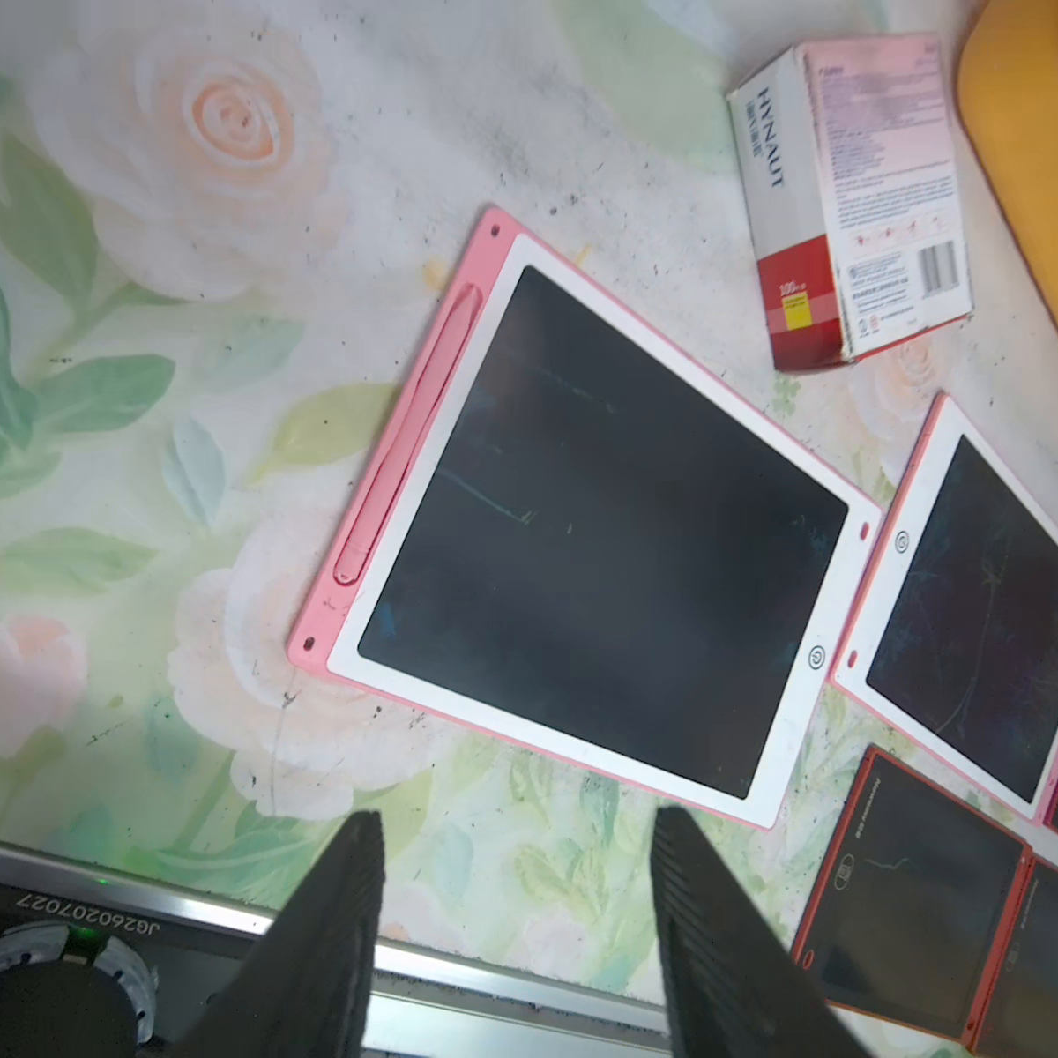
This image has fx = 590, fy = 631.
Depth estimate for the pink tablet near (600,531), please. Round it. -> 11 inches
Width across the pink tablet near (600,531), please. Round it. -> 8 inches
